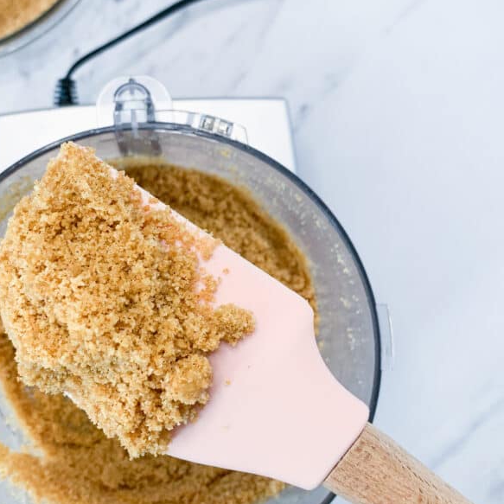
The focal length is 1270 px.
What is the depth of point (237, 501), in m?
0.449
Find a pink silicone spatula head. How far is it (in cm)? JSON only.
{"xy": [270, 389], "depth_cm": 39.5}
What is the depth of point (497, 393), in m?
0.498
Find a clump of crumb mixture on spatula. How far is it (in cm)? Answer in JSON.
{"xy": [110, 299], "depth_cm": 38.0}
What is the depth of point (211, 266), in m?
0.403
